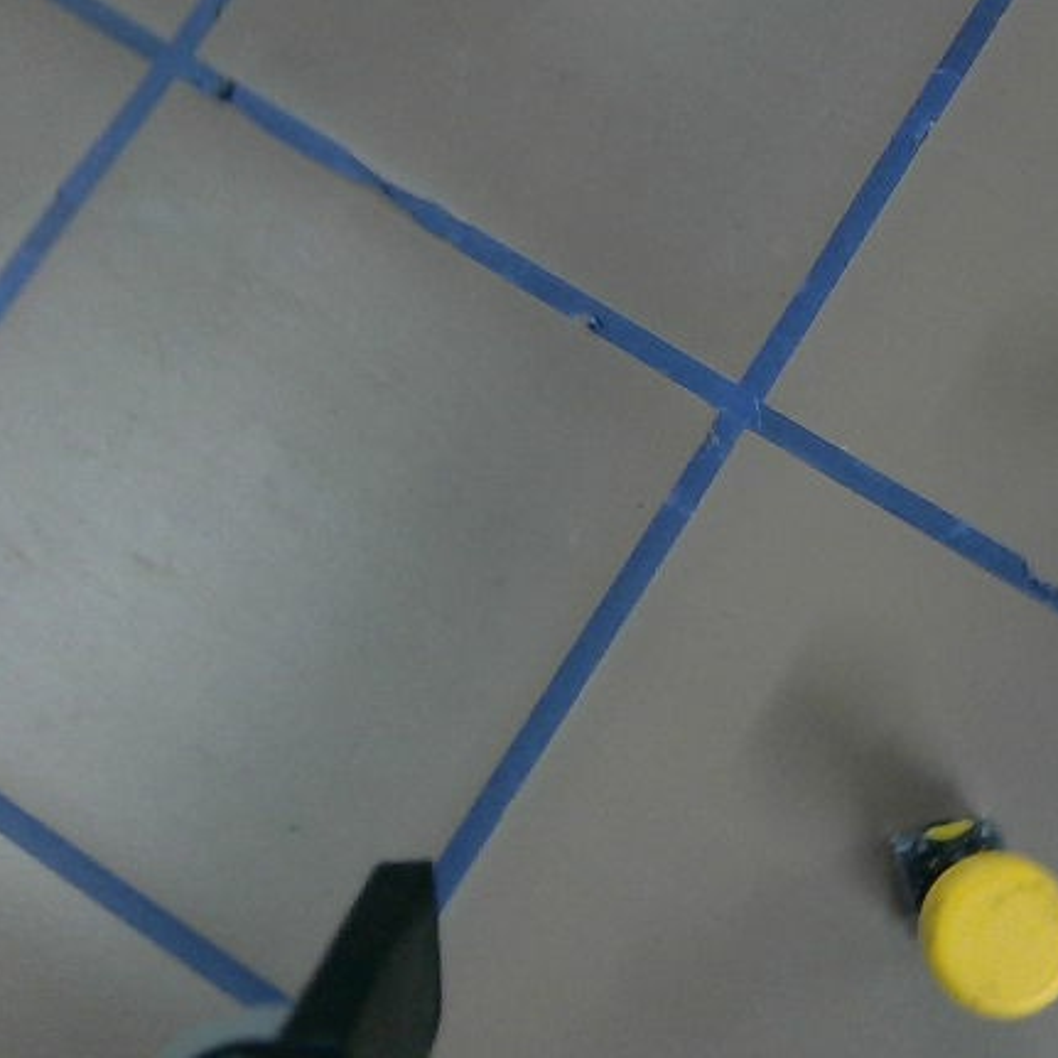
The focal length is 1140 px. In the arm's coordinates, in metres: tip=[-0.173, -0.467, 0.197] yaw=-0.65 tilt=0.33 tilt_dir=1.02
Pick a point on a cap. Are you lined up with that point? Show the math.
Cap: at (1000, 921)
Where the gripper would land: (759, 792)
Error right in the picture ≈ 0.057 m
Error up in the picture ≈ -0.027 m
Picture right, in the arm's axes = (cos(yaw), sin(yaw)) = (cos(-0.65), sin(-0.65)) = (0.796, -0.605)
Picture up, in the arm's axes = (-sin(yaw), cos(yaw)) = (0.605, 0.796)
Move = error right * picture right + error up * picture up = 0.057 * (0.796, -0.605) + (-0.027) * (0.605, 0.796) = (0.029, -0.056) m
New position = tip + move = (-0.173, -0.467) + (0.029, -0.056) = (-0.144, -0.523) m
Length of the move = sqrt(0.029^2 + (-0.056)^2) = 0.063 m
Lined up (within 0.02 m)? 0.063 >= 0.02, so no
